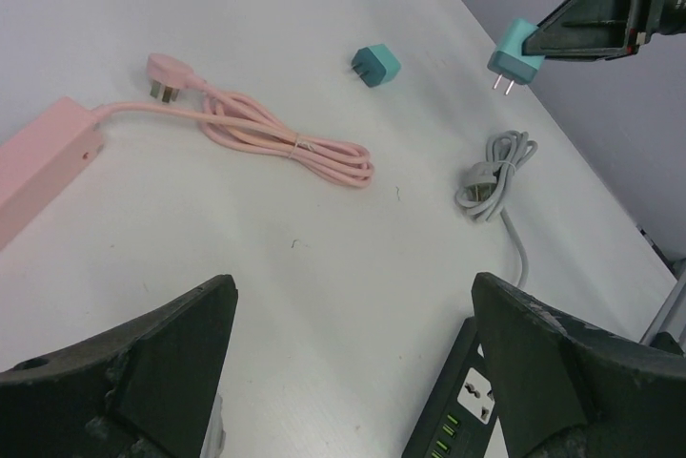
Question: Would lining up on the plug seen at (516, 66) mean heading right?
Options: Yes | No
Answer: Yes

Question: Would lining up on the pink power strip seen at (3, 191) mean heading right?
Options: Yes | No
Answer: No

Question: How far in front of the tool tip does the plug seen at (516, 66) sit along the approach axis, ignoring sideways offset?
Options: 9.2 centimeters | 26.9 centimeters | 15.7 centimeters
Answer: 26.9 centimeters

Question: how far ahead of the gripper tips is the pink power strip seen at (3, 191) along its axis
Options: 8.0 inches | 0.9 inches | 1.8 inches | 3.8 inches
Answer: 3.8 inches

